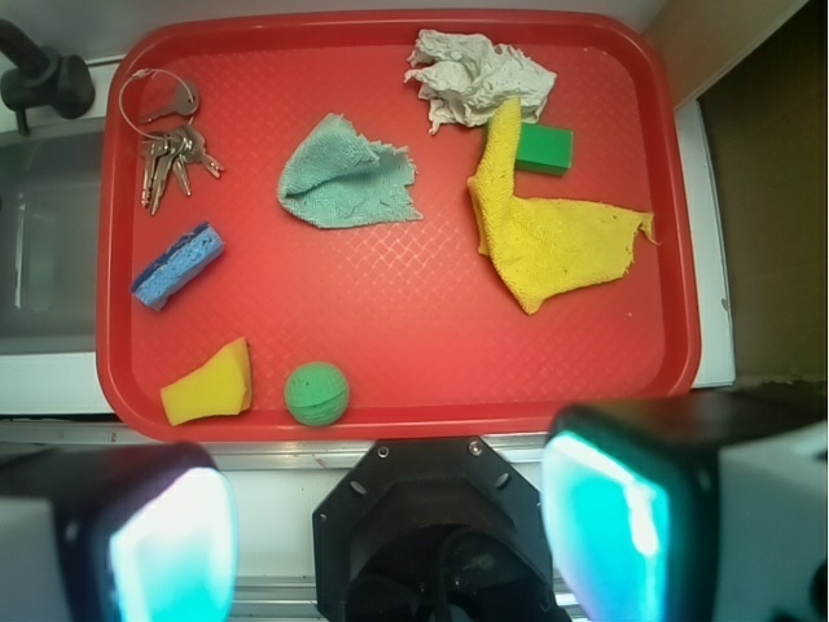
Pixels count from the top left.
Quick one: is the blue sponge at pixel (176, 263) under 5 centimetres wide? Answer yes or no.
Yes.
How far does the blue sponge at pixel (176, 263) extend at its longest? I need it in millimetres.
68 millimetres.
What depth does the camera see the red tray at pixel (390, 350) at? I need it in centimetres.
29.0 centimetres.
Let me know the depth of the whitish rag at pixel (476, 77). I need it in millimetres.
284 millimetres.
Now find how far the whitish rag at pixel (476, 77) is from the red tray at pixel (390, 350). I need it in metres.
0.195 metres.
